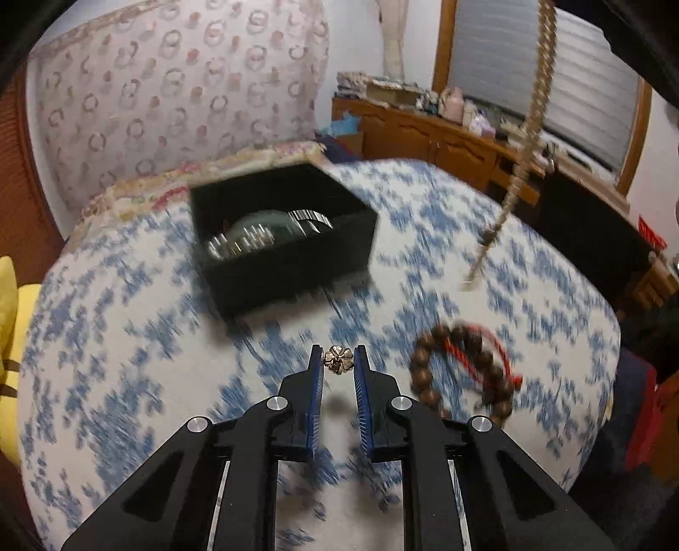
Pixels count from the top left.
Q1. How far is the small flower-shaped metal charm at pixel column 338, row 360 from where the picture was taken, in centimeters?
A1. Estimated at 13.0 cm.

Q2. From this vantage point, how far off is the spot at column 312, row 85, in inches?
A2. The spot at column 312, row 85 sits about 64.3 in away.

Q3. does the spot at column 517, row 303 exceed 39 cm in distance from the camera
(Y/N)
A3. N

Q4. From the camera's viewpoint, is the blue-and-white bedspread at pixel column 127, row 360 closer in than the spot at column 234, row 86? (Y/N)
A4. Y

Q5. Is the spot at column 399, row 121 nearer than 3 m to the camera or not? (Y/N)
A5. Y

